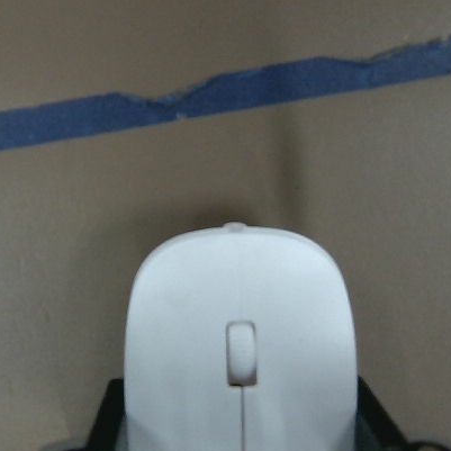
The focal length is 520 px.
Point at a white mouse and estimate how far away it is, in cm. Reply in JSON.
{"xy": [240, 375], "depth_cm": 12.7}
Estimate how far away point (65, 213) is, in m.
0.146
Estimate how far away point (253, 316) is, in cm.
12.6
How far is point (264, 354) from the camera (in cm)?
12.7
